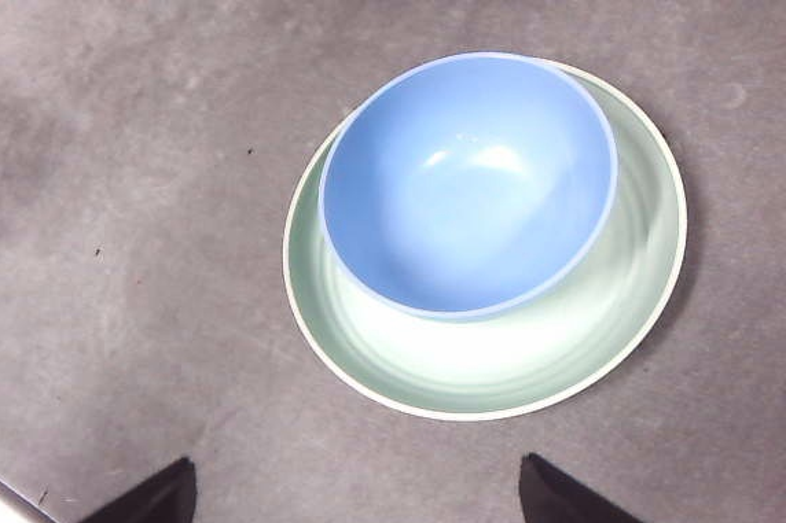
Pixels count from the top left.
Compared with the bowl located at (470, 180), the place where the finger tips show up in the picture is lower.
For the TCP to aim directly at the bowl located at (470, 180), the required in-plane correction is 64 mm to the right and 23 mm up.
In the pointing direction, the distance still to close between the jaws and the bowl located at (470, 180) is 254 mm.
